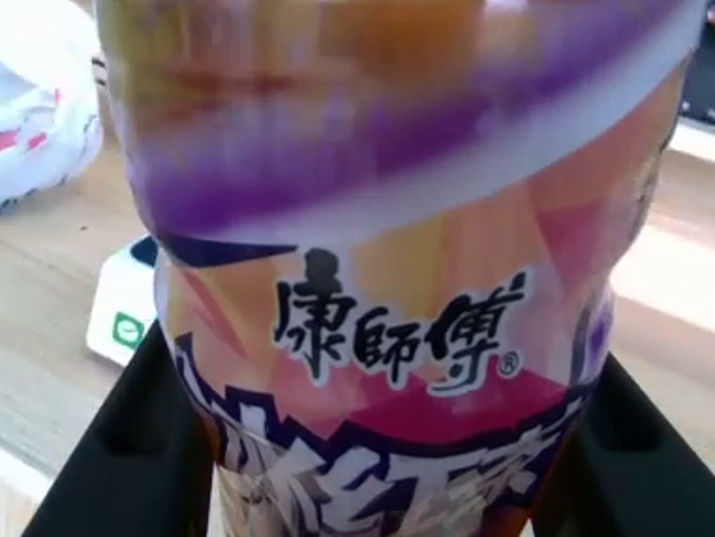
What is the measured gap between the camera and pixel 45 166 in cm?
45.6

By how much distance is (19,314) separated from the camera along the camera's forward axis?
34.4 centimetres

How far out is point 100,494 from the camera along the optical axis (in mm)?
75

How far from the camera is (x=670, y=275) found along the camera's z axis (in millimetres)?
571

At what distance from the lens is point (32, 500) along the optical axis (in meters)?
0.25

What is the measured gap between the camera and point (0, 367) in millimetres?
300

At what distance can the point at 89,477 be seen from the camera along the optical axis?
7.6 cm

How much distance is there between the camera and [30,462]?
0.838 ft

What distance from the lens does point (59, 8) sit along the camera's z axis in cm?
49.9

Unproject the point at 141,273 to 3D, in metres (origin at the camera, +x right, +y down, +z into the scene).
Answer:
(-0.109, 0.002, 0.302)
